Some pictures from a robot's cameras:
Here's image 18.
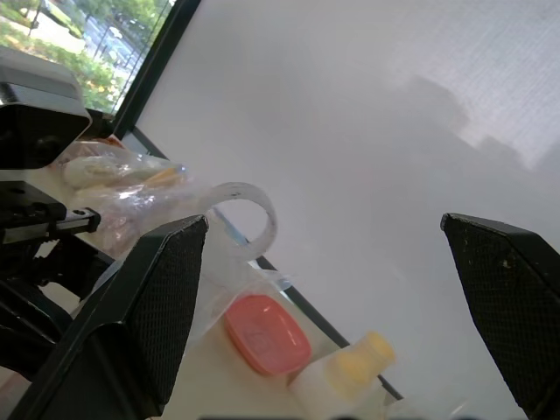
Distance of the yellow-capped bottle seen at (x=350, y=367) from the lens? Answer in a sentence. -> The estimated depth of the yellow-capped bottle seen at (x=350, y=367) from the camera is 462mm.
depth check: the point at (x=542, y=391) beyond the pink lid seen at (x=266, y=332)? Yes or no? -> No
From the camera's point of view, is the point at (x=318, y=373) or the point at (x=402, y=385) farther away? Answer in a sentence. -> Between the point at (x=402, y=385) and the point at (x=318, y=373), the one lying at greater depth is the point at (x=402, y=385).
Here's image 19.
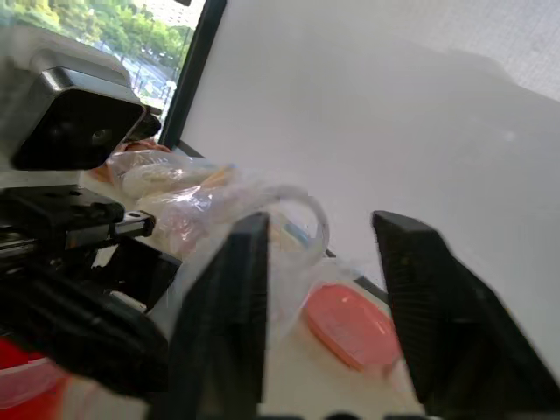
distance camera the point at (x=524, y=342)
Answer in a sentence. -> Measured from the camera, the point at (x=524, y=342) is 64mm away.
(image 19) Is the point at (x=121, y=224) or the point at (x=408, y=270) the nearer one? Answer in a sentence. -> Comparing the point at (x=121, y=224) with the point at (x=408, y=270), the nearer to the camera is the point at (x=408, y=270).
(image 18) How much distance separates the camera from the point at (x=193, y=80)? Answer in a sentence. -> In camera coordinates, the point at (x=193, y=80) has a depth of 826mm.
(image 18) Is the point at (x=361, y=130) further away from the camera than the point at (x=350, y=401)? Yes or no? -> Yes
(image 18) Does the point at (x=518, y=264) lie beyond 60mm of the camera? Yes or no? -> Yes
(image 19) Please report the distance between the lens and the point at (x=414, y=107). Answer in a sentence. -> The distance between the lens and the point at (x=414, y=107) is 606mm.
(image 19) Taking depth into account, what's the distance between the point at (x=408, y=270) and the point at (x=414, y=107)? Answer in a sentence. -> The real-world distance between the point at (x=408, y=270) and the point at (x=414, y=107) is approximately 606mm.
